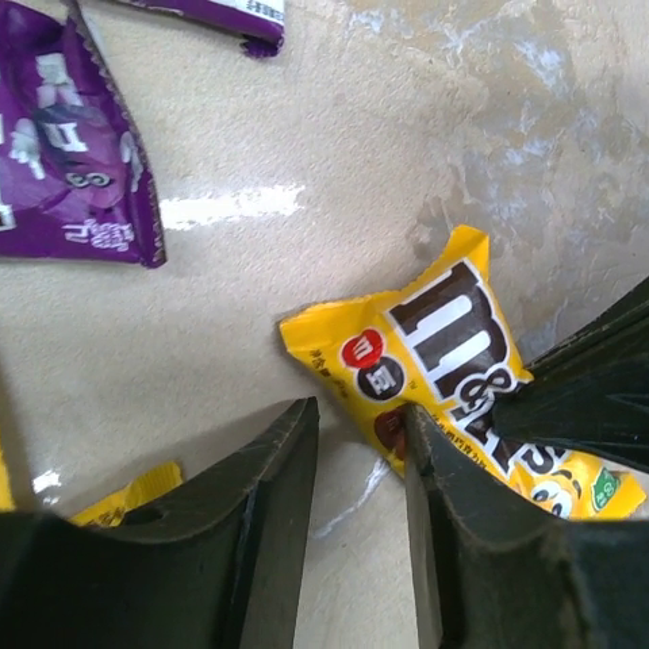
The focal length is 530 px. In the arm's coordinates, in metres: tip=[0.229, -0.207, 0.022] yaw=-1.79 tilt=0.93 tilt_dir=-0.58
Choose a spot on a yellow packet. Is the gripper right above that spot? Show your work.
Yellow packet: pixel (429, 344)
Spot straight below the gripper: (359, 415)
Gap right in the picture: about 0.014 m
Gap up in the picture: about 0.021 m
Picture right, in the arm's axes = (cos(yaw), sin(yaw)) = (cos(-1.79), sin(-1.79)) = (-0.217, -0.976)
Picture up, in the arm's axes = (-sin(yaw), cos(yaw)) = (0.976, -0.217)
Move = gap right * picture right + gap up * picture up = 0.014 * (-0.217, -0.976) + 0.021 * (0.976, -0.217) = (0.017, -0.018) m
Goal = tip + move = (0.229, -0.207) + (0.017, -0.018) = (0.246, -0.225) m
Length of the move = sqrt(0.017^2 + (-0.018)^2) = 0.025 m
Lined up (within 0.02 m)? 0.025 >= 0.02, so no
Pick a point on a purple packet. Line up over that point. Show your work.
Purple packet: pixel (47, 165)
Spot straight below the gripper: (359, 415)
Gap right in the picture: about -0.074 m
Gap up in the picture: about 0.057 m
Picture right, in the arm's axes = (cos(yaw), sin(yaw)) = (cos(-1.79), sin(-1.79)) = (-0.217, -0.976)
Picture up, in the arm's axes = (-sin(yaw), cos(yaw)) = (0.976, -0.217)
Move = gap right * picture right + gap up * picture up = -0.074 * (-0.217, -0.976) + 0.057 * (0.976, -0.217) = (0.072, 0.060) m
Goal = tip + move = (0.229, -0.207) + (0.072, 0.060) = (0.301, -0.147) m
Length of the move = sqrt(0.072^2 + 0.060^2) = 0.094 m
Lined up before the move (within 0.02 m)? 0.094 >= 0.02, so no
